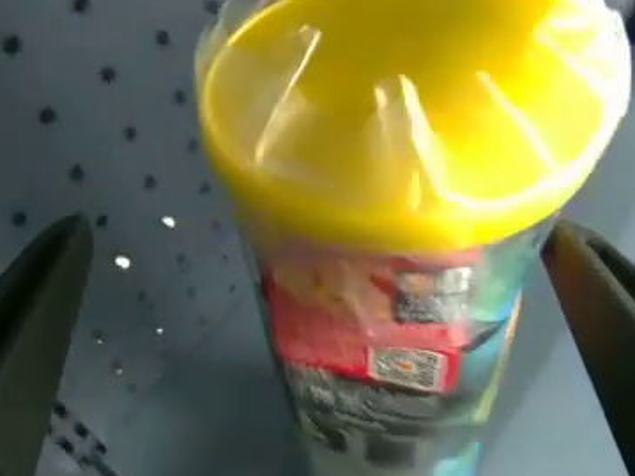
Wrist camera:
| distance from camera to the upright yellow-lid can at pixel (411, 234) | 9.4 cm. |
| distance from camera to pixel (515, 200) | 9.1 cm. |
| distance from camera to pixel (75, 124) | 19.9 cm. |
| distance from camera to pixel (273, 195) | 9.8 cm. |
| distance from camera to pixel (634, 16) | 43.9 cm. |
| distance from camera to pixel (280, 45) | 10.4 cm. |
